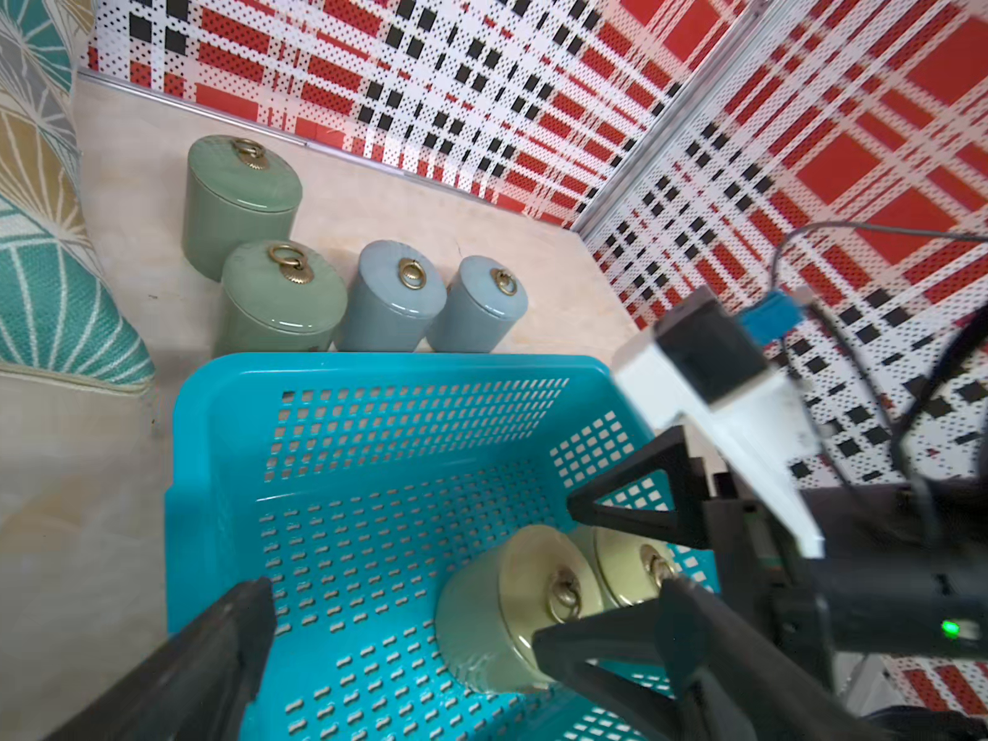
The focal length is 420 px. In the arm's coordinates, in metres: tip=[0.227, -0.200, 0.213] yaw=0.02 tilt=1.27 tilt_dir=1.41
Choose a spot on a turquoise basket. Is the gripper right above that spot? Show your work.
Turquoise basket: pixel (355, 469)
Going straight down, the gripper lands at: (270, 705)
Offset right in the image ~ 0.020 m
Offset up in the image ~ 0.134 m
Image right, in the arm's axes = (cos(yaw), sin(yaw)) = (cos(0.02), sin(0.02)) = (1.000, 0.020)
Image up, in the arm's axes = (-sin(yaw), cos(yaw)) = (-0.020, 1.000)
Move = offset right * image right + offset up * image up = 0.020 * (1.000, 0.020) + 0.134 * (-0.020, 1.000) = (0.017, 0.134) m
New position = tip + move = (0.227, -0.200) + (0.017, 0.134) = (0.244, -0.066) m
Length of the move = sqrt(0.017**2 + 0.134**2) = 0.135 m
Lined up (within 0.02 m)? 0.135 >= 0.02, so no
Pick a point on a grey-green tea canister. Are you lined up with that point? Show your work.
Grey-green tea canister: pixel (244, 191)
Going straight down, the gripper lands at: (270, 705)
Offset right in the image ~ -0.120 m
Offset up in the image ~ 0.273 m
Image right, in the arm's axes = (cos(yaw), sin(yaw)) = (cos(0.02), sin(0.02)) = (1.000, 0.020)
Image up, in the arm's axes = (-sin(yaw), cos(yaw)) = (-0.020, 1.000)
Move = offset right * image right + offset up * image up = -0.120 * (1.000, 0.020) + 0.273 * (-0.020, 1.000) = (-0.125, 0.271) m
New position = tip + move = (0.227, -0.200) + (-0.125, 0.271) = (0.102, 0.071) m
Length of the move = sqrt((-0.125)**2 + 0.271**2) = 0.298 m
Lined up (within 0.02 m)? 0.298 >= 0.02, so no
